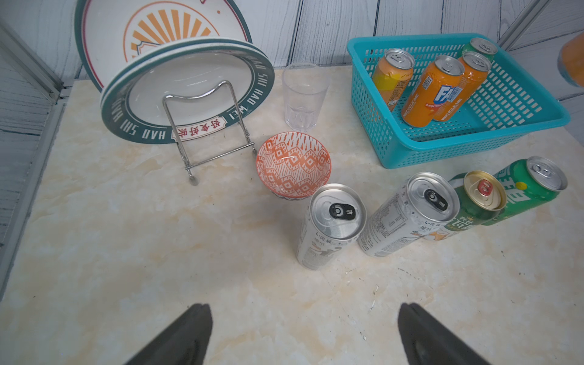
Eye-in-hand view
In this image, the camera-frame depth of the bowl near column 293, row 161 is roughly 36.0 cm.
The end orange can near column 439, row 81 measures 6.2 cm across.
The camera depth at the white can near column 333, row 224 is 18.2 cm.
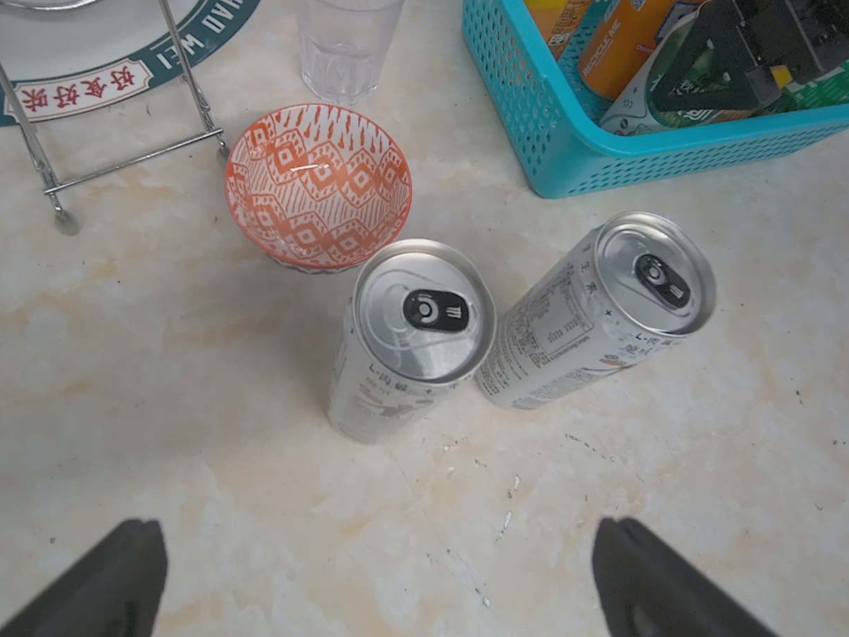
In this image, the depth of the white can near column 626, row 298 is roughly 18.6 cm.
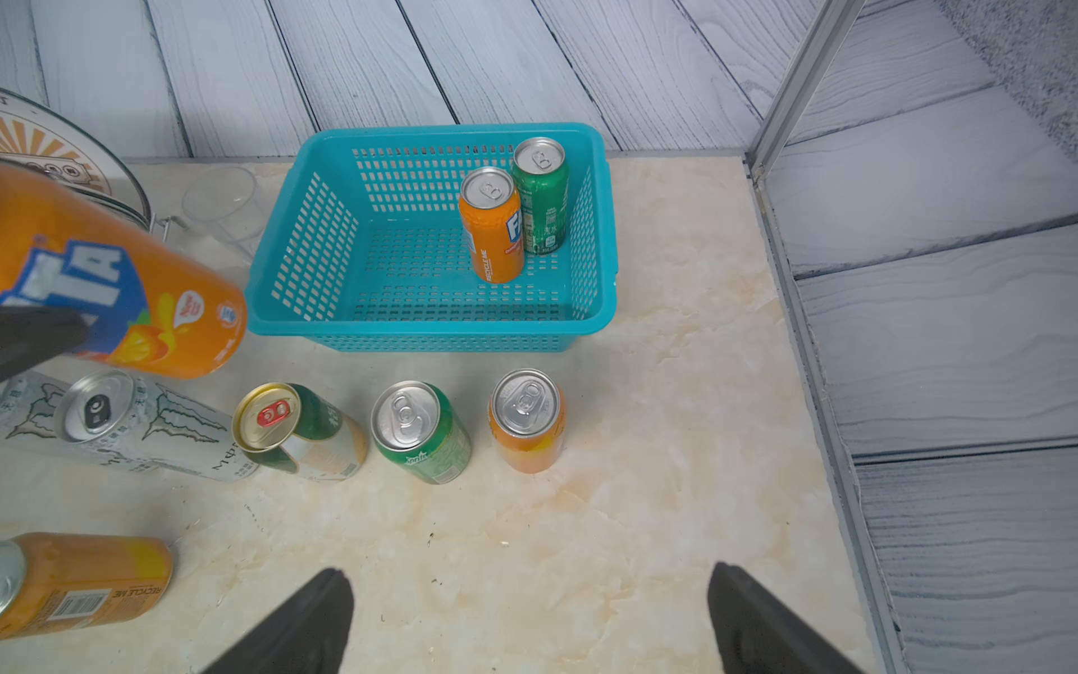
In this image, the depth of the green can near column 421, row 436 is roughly 28.1 cm.
